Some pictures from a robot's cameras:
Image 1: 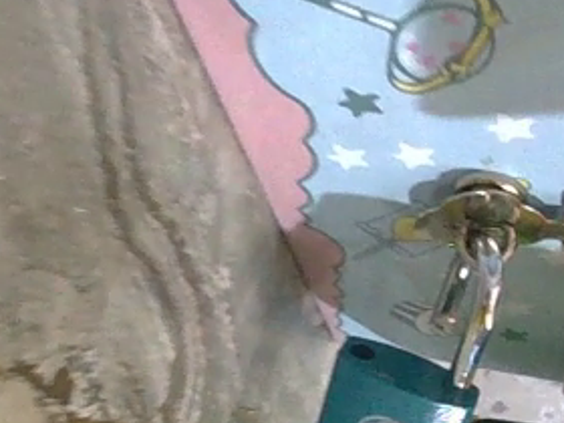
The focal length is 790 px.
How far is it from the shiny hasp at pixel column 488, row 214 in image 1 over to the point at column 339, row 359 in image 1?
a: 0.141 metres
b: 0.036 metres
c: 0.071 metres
b

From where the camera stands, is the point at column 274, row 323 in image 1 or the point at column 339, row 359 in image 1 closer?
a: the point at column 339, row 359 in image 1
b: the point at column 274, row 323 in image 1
a

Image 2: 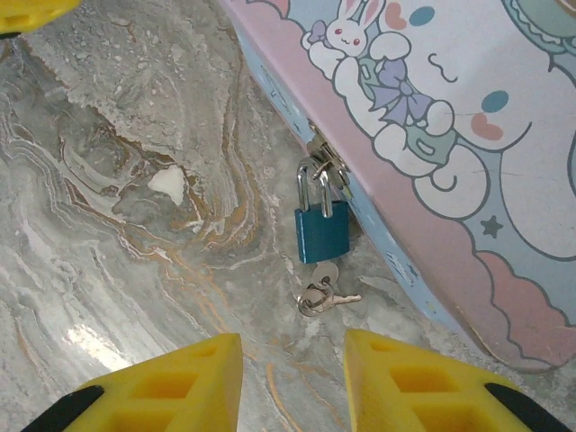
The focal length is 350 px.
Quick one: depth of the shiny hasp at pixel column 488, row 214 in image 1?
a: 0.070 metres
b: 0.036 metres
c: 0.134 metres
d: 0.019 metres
c

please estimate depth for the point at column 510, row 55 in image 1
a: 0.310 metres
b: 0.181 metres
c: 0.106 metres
c

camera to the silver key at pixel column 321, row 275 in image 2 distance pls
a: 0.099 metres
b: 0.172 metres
b

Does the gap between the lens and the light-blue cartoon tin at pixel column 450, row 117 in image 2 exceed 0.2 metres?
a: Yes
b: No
b

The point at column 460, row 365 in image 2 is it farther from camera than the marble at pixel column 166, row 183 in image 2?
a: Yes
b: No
b

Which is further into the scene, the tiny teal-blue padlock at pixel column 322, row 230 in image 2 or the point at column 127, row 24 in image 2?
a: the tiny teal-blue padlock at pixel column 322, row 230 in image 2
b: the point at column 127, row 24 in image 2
b

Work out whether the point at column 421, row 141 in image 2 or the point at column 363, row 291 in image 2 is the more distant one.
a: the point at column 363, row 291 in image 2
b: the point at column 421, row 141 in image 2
a

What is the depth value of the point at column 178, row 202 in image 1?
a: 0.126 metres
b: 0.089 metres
a

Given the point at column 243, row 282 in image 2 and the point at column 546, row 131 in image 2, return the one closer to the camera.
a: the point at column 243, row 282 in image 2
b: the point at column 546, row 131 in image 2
b

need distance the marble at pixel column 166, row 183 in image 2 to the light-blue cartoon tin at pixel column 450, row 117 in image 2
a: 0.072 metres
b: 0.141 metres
b

